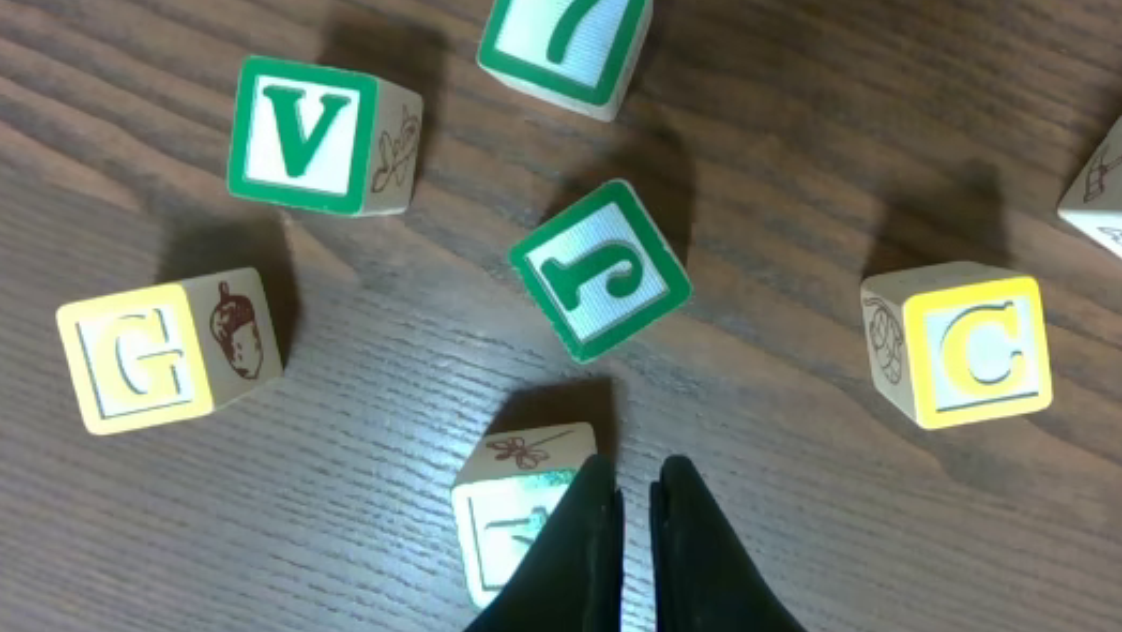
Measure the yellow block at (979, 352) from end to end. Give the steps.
Real size ≈ 2.9 cm
Opposite edges: (911, 362), (1045, 343)
Apparent size = √((1045 − 911)² + (362 − 343)²) = 135 px
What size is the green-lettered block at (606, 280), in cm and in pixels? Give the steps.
Real size ≈ 3.0 cm
Opposite edges: (563, 213), (639, 330)
Apparent size = √((639 − 563)² + (330 − 213)²) = 140 px
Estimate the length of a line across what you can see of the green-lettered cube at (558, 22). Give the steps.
Real size ≈ 3.2 cm
Opposite edges: (497, 0), (640, 52)
Apparent size = √((640 − 497)² + (52 − 0)²) = 152 px
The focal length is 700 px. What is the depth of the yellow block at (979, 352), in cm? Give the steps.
Depth = focal length × real size / apparent size = 700 × 2.9 / 135 = 15.0 cm
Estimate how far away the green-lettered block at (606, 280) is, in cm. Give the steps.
Depth = focal length × real size / apparent size = 700 × 3.0 / 140 = 15.0 cm
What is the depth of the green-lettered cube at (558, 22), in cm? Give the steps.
Depth = focal length × real size / apparent size = 700 × 3.2 / 152 = 14.7 cm
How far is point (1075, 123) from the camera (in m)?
0.174
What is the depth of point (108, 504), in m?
0.187
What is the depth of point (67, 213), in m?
0.181
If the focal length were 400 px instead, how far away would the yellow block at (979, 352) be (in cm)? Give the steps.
Depth = focal length × real size / apparent size = 400 × 2.9 / 135 = 8.6 cm
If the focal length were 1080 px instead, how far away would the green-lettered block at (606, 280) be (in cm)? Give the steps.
Depth = focal length × real size / apparent size = 1080 × 3.0 / 140 = 23.1 cm
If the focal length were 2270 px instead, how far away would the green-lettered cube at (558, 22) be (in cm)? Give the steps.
Depth = focal length × real size / apparent size = 2270 × 3.2 / 152 = 47.8 cm
